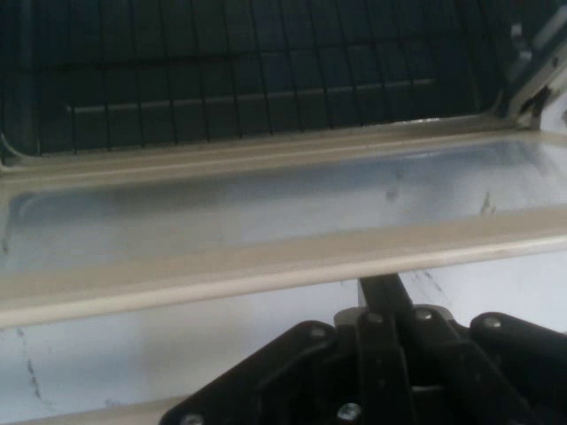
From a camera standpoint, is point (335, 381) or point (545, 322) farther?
point (545, 322)

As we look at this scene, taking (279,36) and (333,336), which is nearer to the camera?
(333,336)

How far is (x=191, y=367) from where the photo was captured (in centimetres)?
37.3

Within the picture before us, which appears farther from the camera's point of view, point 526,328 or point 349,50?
point 349,50

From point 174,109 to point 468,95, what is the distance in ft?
0.784

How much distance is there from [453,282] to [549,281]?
77mm

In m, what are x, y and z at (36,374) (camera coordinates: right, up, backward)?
(-0.166, -0.110, -0.363)

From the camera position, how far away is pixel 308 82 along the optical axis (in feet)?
1.443

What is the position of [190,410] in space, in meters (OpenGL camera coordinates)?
(-0.018, -0.038, -0.104)

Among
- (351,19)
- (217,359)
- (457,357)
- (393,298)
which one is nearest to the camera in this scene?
(457,357)

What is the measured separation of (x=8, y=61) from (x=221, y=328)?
257mm

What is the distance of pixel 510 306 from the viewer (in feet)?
1.337

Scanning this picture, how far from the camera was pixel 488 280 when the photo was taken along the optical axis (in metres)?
0.413

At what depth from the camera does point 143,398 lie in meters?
0.364

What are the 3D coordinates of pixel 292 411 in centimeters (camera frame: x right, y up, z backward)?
(0.2, -4.6, -12.4)

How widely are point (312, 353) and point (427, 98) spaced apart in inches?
14.25

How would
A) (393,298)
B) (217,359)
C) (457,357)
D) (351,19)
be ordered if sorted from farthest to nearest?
(351,19), (217,359), (393,298), (457,357)

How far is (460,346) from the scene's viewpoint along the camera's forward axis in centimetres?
11.8

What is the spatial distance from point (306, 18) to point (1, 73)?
0.797ft

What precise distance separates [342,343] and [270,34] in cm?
36.5

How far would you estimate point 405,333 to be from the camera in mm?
136

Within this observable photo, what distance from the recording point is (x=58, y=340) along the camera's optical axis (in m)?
0.371

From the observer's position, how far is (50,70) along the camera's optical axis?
1.379 feet
